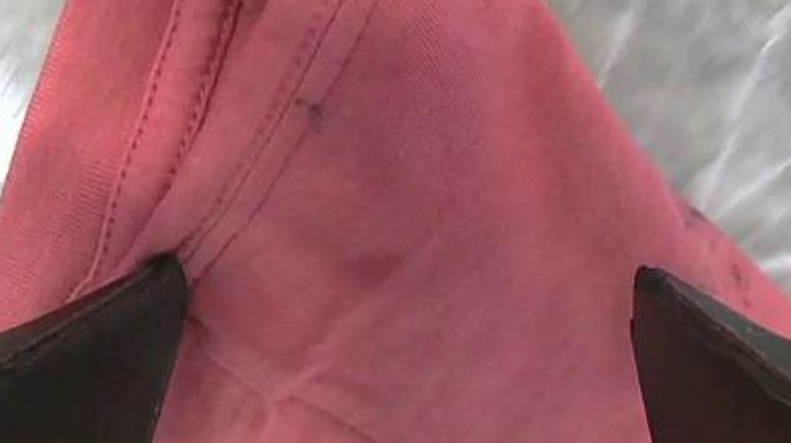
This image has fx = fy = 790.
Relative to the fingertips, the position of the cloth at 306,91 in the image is higher.
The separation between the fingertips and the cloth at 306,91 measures 4 centimeters.
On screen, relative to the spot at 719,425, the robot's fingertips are higher.
